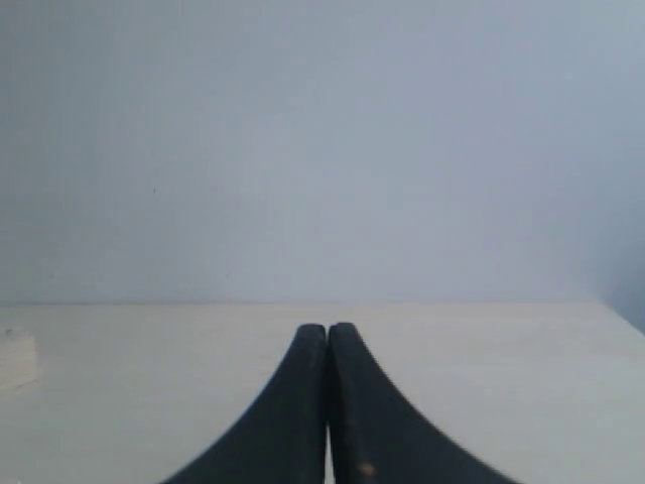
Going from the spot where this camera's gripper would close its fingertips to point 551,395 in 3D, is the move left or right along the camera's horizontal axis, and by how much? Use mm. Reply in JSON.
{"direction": "right", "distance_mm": 239}

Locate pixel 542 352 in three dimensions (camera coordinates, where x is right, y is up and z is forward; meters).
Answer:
(0.268, -0.157, 0.607)

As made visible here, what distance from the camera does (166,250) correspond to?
69.5 centimetres

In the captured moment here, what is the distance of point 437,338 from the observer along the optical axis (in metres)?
0.636

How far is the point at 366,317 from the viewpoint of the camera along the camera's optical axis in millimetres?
689

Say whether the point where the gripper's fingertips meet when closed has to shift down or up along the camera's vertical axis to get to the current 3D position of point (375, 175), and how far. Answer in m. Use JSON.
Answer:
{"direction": "up", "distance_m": 0.096}

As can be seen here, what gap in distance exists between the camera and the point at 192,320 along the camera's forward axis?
678 millimetres

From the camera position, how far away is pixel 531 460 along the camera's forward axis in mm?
434

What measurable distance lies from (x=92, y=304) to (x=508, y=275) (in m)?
0.597

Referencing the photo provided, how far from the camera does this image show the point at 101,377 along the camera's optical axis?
0.544 m

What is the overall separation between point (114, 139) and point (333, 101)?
285 millimetres

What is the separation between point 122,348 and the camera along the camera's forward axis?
1.979ft

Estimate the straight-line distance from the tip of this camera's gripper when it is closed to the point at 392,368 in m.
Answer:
0.471

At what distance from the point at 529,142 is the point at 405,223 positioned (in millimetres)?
189

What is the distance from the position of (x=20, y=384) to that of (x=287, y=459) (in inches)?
22.64

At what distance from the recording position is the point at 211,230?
2.249ft

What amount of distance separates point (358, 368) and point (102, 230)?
666 millimetres

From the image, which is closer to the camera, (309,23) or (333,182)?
(309,23)

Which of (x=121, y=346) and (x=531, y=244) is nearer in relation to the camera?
(x=121, y=346)

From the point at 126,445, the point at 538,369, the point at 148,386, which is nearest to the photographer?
the point at 126,445

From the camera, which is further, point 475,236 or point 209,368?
point 475,236

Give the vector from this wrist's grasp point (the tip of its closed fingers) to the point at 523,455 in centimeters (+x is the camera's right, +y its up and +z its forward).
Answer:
(17.6, -17.0, 31.9)

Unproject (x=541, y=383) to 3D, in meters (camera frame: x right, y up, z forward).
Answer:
(0.239, -0.175, 0.544)

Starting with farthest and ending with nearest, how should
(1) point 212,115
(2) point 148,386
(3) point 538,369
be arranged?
(1) point 212,115 > (3) point 538,369 > (2) point 148,386

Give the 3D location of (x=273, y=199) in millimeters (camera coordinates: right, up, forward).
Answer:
(-65, 32, 671)

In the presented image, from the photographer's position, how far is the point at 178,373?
0.552 meters

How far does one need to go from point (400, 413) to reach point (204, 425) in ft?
1.448
